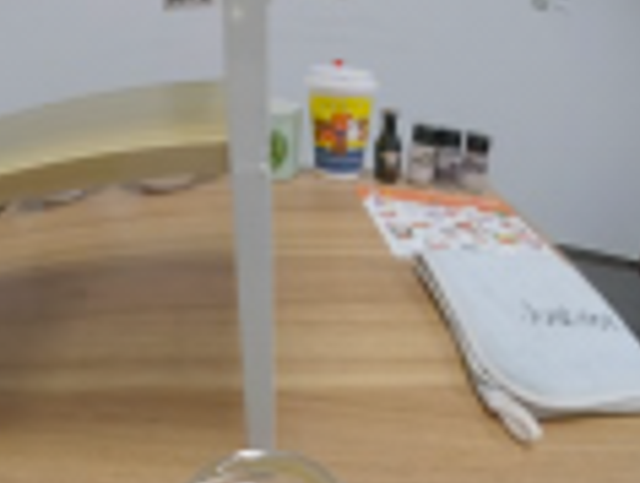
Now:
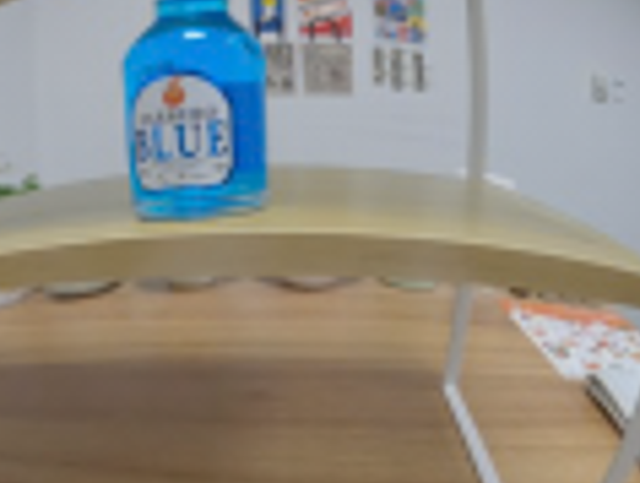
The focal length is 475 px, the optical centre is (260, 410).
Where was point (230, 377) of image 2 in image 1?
[63, 280]
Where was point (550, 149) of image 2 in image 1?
[483, 50]
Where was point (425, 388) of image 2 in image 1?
[233, 273]
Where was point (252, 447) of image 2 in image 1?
[58, 338]
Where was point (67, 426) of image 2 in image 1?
out of view
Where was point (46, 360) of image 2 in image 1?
out of view
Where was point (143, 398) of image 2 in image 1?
out of view
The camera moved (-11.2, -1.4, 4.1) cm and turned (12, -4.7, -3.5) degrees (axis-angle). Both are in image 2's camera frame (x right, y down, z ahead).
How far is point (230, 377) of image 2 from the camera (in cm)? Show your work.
Same point in image 1: (63, 280)
Lens distortion: too large to triangulate
Depth by eye ~ 36.6 cm
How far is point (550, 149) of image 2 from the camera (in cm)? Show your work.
Same point in image 1: (483, 50)
Lens distortion: too large to triangulate
Depth by eye ~ 149.8 cm
